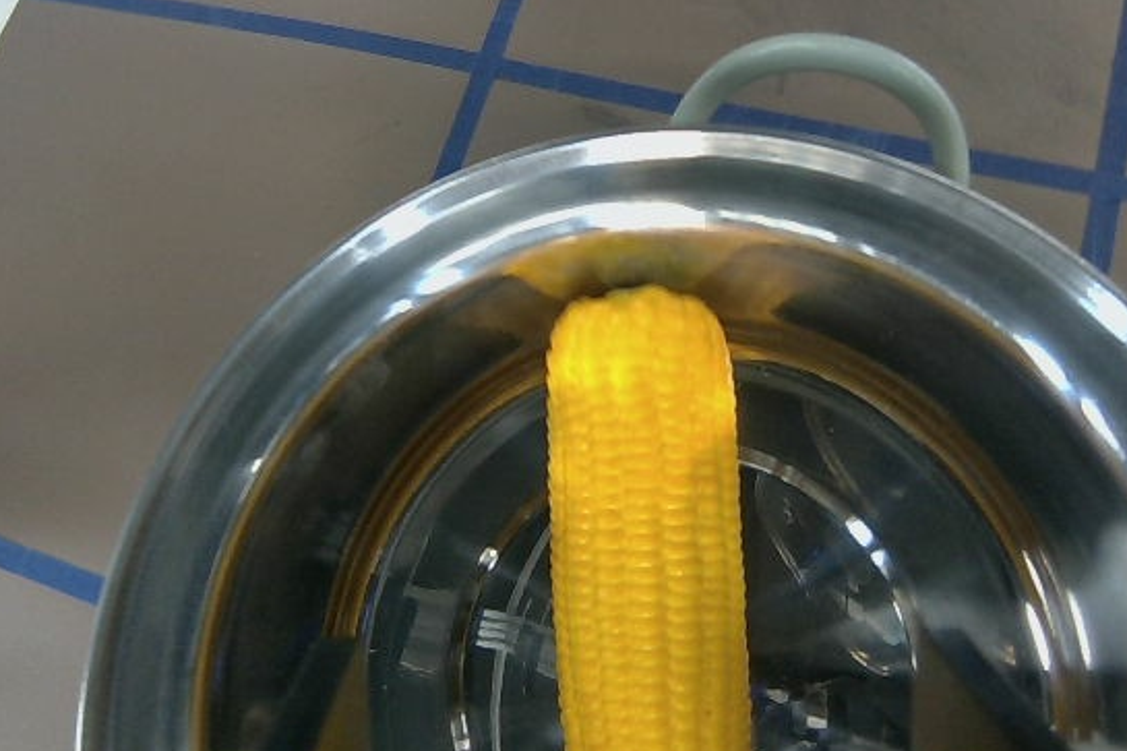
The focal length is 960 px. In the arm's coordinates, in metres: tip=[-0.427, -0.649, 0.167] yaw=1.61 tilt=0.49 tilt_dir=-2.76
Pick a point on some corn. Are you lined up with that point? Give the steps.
Corn: at (642, 398)
Going straight down, the gripper lands at: (663, 662)
Offset right in the image ≈ -0.002 m
Offset up in the image ≈ 0.061 m
Image right, in the arm's axes = (cos(yaw), sin(yaw)) = (cos(1.61), sin(1.61)) = (-0.039, 0.999)
Image up, in the arm's axes = (-sin(yaw), cos(yaw)) = (-0.999, -0.039)
Move = offset right · image right + offset up · image up = -0.002 · (-0.039, 0.999) + 0.061 · (-0.999, -0.039) = (-0.061, -0.004) m
New position = tip + move = (-0.427, -0.649) + (-0.061, -0.004) = (-0.488, -0.653) m
Length of the move = √((-0.061)² + (-0.004)²) = 0.061 m
Lined up (within 0.02 m)? 0.061 ≥ 0.02, so no
